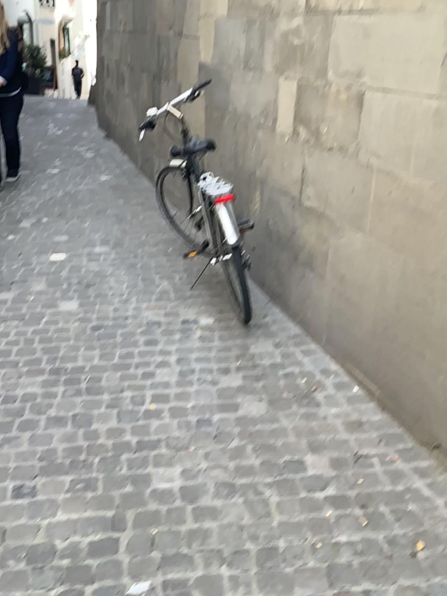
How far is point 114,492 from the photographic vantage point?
2495 millimetres

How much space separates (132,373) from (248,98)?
2.03 metres

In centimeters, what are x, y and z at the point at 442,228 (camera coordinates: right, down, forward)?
(77, -24, 262)

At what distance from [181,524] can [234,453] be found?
0.41 meters

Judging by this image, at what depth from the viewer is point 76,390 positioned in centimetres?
313

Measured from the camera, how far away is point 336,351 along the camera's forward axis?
11.3ft

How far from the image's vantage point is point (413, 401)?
9.41ft

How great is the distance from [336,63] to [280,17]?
2.54 ft

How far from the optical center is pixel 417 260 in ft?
9.12

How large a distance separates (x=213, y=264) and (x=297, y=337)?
1.02m

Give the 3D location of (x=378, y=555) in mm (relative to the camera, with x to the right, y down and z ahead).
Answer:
(445, 737, 2200)

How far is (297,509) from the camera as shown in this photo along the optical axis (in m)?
2.39

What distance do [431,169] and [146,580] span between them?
1.65 m

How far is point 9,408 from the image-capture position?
9.87 feet

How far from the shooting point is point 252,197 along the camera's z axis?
4.53 meters

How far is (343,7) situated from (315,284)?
1299mm

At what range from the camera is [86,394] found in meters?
3.10

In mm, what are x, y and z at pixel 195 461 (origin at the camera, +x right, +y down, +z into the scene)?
(-96, 564, 2651)
